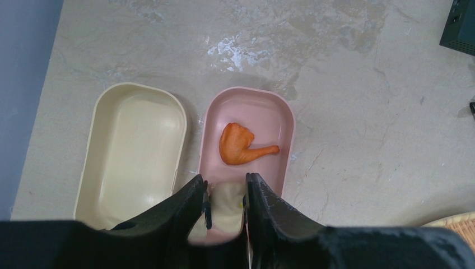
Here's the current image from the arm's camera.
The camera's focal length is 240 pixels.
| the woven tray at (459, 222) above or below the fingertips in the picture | below |
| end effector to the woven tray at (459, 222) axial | 4 cm |
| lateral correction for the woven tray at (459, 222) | right |
